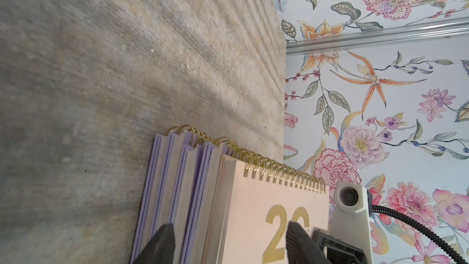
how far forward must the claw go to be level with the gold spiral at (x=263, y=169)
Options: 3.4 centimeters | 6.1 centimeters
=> 6.1 centimeters
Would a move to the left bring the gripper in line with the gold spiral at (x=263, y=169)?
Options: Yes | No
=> No
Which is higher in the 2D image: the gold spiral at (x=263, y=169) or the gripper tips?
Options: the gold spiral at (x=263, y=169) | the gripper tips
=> the gold spiral at (x=263, y=169)
